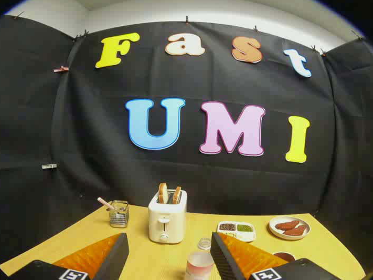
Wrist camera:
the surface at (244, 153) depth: 85.0 cm.
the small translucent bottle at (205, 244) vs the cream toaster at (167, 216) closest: The small translucent bottle.
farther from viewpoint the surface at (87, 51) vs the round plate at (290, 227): The surface at (87, 51).
